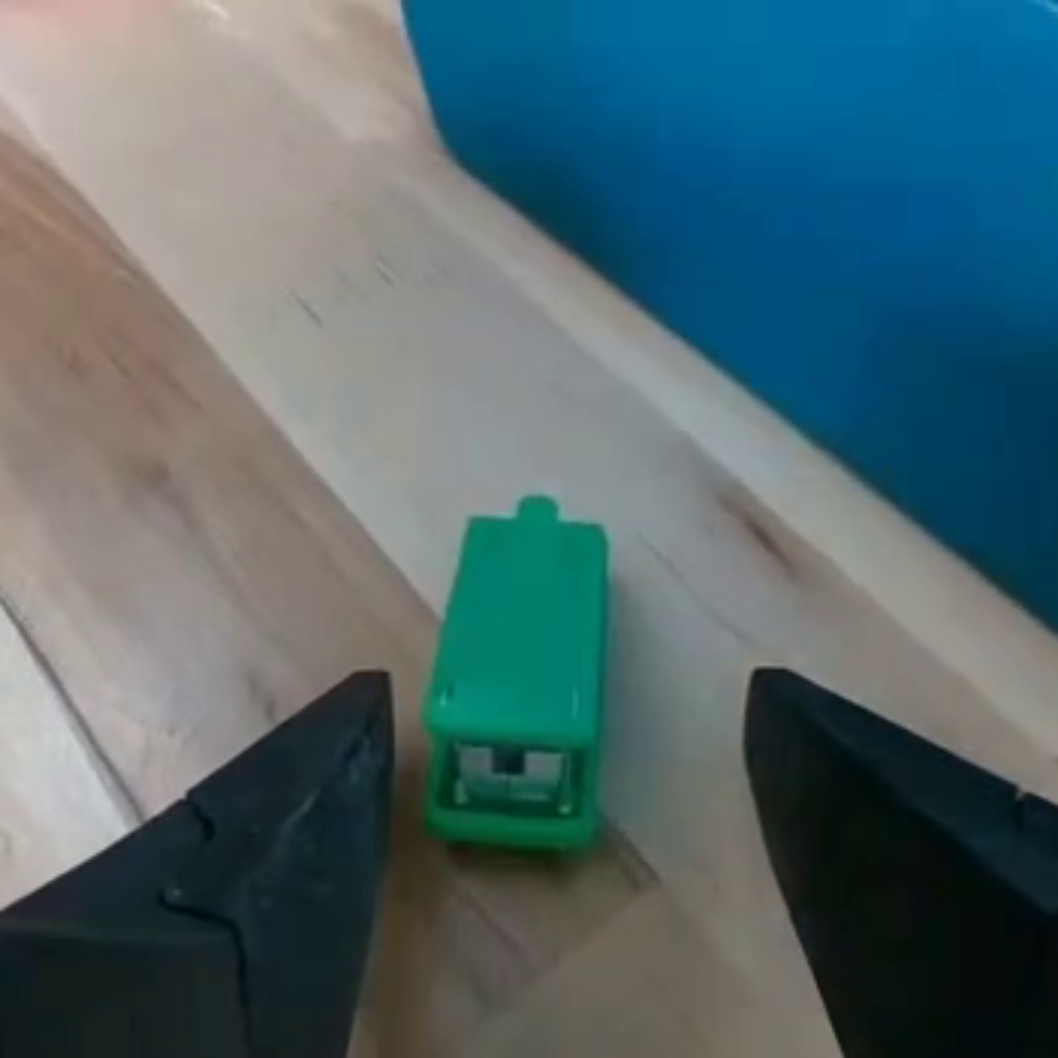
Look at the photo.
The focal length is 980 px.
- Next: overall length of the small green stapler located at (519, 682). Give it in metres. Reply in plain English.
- The estimated length of the small green stapler located at (519, 682) is 0.041 metres.
